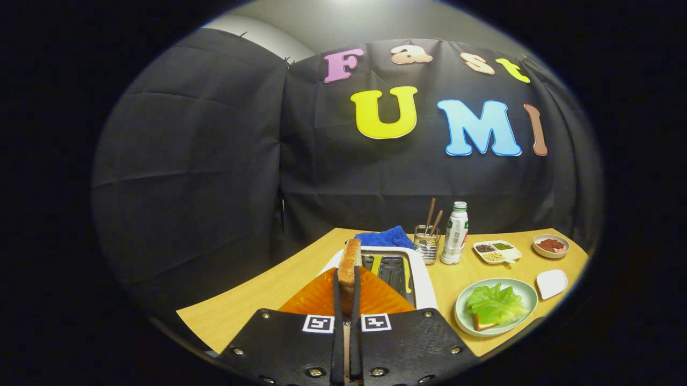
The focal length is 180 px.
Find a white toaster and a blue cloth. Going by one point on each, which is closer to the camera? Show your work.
White toaster: at (424, 284), depth ≈ 14.6 cm
Blue cloth: at (387, 237), depth ≈ 52.7 cm
Comparison: 14.6 < 52.7
Closer to the camera: white toaster
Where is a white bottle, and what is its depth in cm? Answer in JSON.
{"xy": [455, 233], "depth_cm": 40.6}
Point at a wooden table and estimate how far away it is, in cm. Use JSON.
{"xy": [252, 300], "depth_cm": 29.9}
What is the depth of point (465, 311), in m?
0.208
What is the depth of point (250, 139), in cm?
71.2
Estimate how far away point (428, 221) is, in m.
0.512
